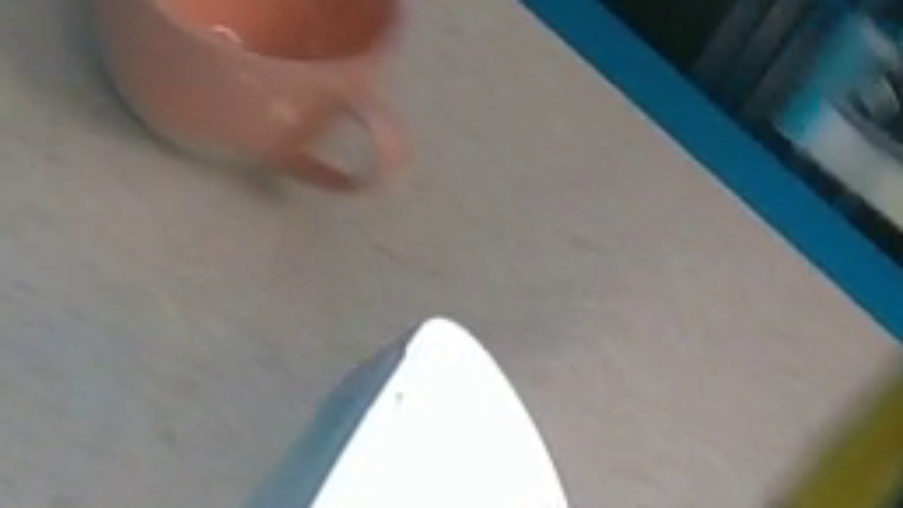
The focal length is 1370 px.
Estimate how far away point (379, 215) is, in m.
0.58
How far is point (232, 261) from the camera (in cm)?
52.8
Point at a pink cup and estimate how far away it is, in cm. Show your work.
Position in the image: (267, 15)
Edges: (99, 26), (397, 26)
Span in the image = 397 - 99 = 298 px
Physical span ≈ 11.2 cm
Distance from the camera = focal length * physical span / span in the image = 1370 * 11.2 / 298 = 51.5 cm
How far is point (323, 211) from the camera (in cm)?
56.8
